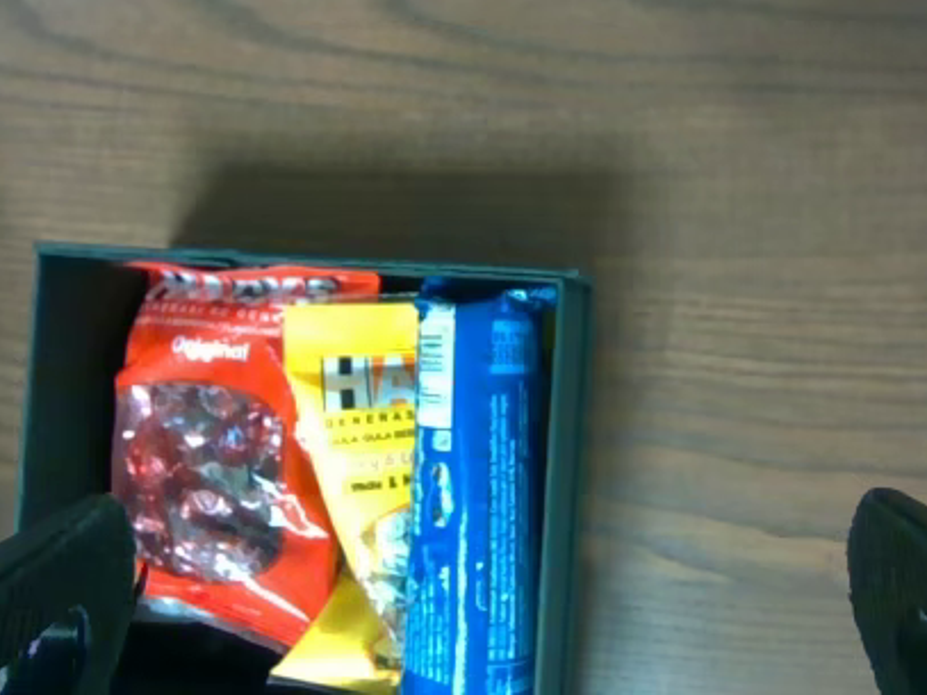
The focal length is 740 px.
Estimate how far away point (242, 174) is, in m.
0.339
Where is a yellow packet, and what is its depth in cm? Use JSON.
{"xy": [347, 340], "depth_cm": 27.8}
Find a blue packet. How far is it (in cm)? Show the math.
Location: (479, 342)
Edge pixels: (413, 488), (538, 494)
Apparent size = √((538 − 413)² + (494 − 488)²) = 125 px
True size ≈ 4.1 cm
Distance = focal length × true size / apparent size = 740 × 4.1 / 125 = 24.3 cm
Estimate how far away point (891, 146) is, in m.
0.285
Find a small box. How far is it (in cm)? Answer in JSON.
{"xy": [89, 288], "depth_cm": 28.9}
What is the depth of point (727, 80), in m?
0.299
